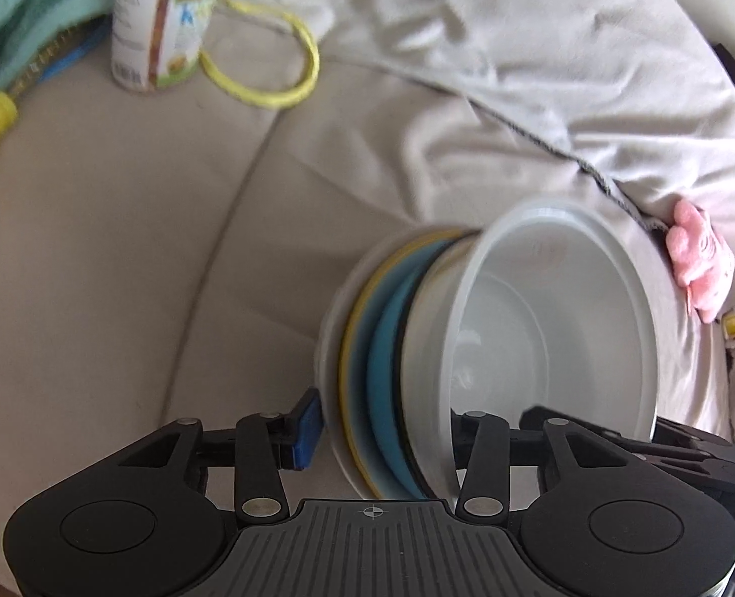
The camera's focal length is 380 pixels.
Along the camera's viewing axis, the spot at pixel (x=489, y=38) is thirteen inches out.
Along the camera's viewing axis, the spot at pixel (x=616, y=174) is seventeen inches out.
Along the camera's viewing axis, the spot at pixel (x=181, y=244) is nine inches out.
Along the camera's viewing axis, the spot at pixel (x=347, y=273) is ten inches out.
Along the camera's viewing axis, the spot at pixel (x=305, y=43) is thirteen inches out.
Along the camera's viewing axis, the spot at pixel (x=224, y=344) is nine inches out.
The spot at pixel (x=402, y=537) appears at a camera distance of two inches.
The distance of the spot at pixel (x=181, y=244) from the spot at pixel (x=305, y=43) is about ten inches.
